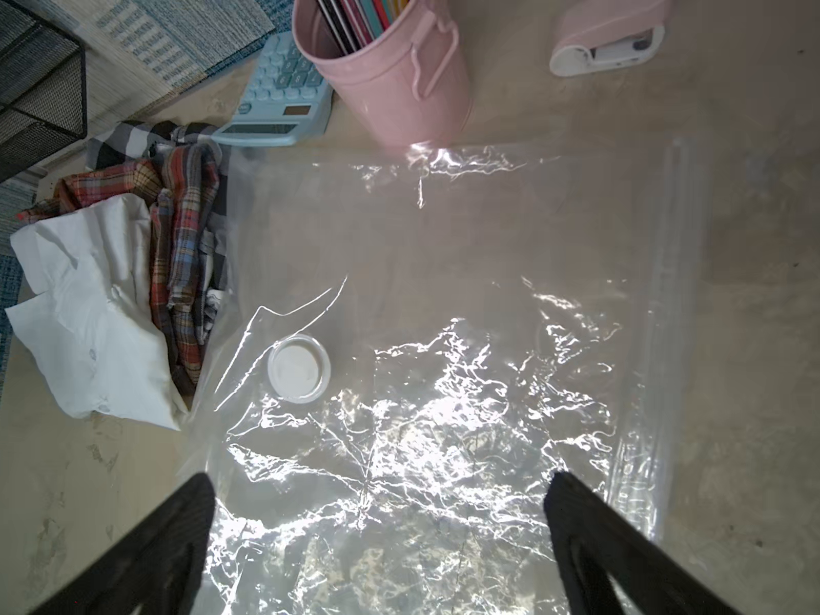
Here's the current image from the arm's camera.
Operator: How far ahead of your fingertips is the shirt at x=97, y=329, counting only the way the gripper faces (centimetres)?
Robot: 23.6 centimetres
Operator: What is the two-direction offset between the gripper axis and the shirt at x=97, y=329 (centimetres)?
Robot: left by 28.8 centimetres; down by 8.8 centimetres
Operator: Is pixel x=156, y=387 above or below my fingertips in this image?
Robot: above
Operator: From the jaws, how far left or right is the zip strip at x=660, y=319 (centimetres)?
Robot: right by 17.0 centimetres
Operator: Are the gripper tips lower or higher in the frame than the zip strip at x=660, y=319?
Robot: lower
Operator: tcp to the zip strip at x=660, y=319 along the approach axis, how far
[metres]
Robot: 0.122 metres
